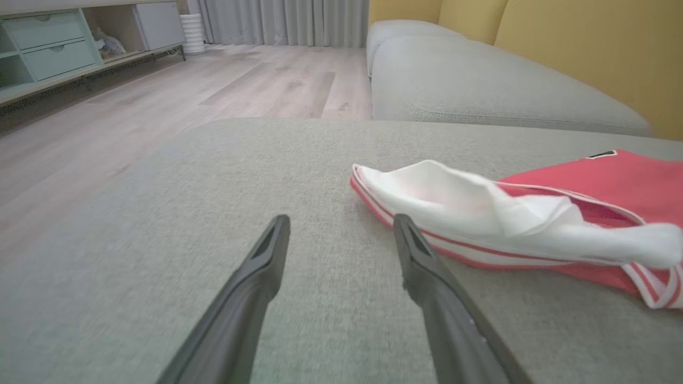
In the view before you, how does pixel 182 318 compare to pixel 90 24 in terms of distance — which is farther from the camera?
pixel 90 24

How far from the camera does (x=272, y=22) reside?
3.182m

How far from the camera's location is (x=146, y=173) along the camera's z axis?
253mm

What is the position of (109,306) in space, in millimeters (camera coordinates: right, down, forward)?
(-132, 59, 143)

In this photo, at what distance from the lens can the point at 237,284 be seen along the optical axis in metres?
0.073

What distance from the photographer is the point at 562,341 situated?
4.92 inches

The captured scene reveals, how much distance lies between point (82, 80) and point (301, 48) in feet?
6.992

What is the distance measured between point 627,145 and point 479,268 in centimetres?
33.7

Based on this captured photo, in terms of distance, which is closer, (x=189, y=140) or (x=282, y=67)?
(x=189, y=140)

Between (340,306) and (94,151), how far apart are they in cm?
143.3

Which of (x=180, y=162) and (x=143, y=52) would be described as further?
(x=143, y=52)

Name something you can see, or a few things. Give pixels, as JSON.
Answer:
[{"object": "low cabinet", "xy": [54, 48]}]

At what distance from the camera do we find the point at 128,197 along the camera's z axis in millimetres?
221

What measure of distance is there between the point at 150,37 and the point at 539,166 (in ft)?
9.129

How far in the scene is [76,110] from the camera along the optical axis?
1437 mm

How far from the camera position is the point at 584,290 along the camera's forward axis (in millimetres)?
145

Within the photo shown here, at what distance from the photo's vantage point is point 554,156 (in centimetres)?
26.9

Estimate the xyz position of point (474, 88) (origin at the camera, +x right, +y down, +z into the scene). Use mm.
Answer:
(293, -252, 562)
